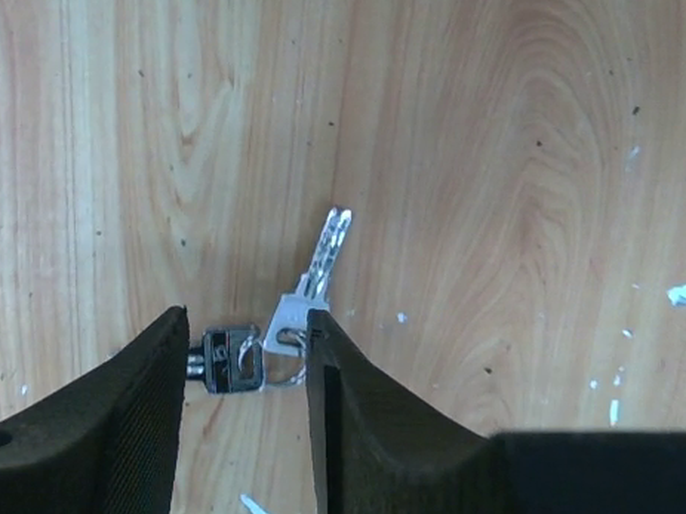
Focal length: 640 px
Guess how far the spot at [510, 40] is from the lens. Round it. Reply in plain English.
6 in, roughly.
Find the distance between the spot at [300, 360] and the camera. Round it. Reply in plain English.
I'd say 7 in.
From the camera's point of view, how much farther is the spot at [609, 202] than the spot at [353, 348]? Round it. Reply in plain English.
By about 3 in.
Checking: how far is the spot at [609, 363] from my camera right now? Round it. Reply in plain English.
Maybe 8 in.
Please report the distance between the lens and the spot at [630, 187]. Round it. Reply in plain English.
I'd say 7 in.
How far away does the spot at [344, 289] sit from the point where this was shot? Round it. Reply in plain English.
Estimated at 7 in.
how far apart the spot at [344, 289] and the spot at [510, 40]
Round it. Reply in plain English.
I'd say 3 in.
